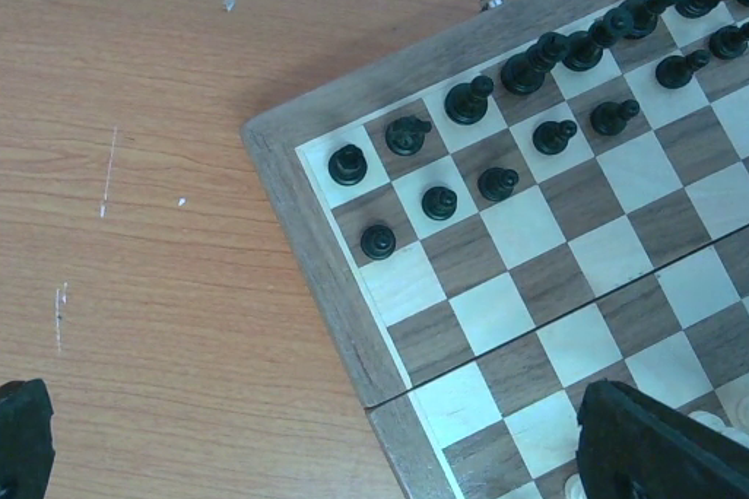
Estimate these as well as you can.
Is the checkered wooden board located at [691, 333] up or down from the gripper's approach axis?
down

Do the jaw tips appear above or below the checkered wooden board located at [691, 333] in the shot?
below

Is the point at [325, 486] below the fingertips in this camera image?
yes

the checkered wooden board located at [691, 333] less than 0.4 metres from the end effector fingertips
yes

